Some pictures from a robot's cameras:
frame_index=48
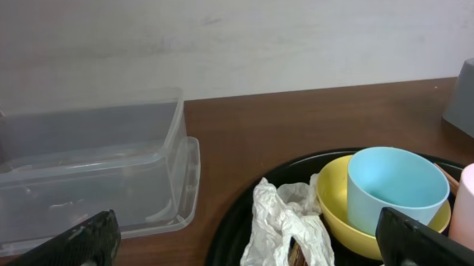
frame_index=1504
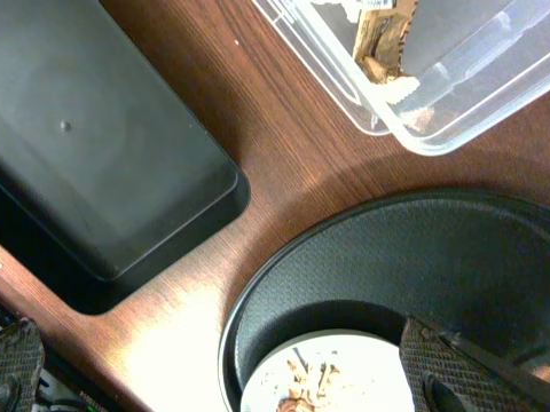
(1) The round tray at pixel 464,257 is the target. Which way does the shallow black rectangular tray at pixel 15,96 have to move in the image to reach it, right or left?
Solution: right
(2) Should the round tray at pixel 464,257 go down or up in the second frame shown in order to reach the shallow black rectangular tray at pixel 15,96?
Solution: up
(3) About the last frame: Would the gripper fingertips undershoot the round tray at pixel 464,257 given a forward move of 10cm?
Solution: yes
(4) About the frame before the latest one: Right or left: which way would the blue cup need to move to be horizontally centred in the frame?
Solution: left
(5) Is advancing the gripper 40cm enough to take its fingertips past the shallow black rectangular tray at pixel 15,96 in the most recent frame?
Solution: yes
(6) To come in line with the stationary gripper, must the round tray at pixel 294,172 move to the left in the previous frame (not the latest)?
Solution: yes
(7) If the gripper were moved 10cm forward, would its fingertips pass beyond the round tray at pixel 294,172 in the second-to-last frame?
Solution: no
